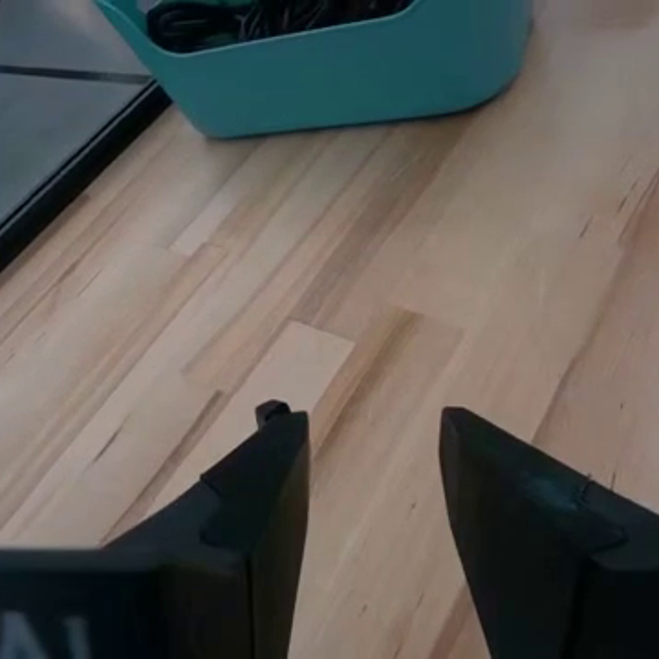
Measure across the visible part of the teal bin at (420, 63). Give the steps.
True size ≈ 25.3 cm
Opposite edges: (149, 68), (518, 68)
Apparent size = 518 - 149 = 369 px
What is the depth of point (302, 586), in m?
0.228
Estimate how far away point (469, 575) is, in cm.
9.1
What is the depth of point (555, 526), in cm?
6.5
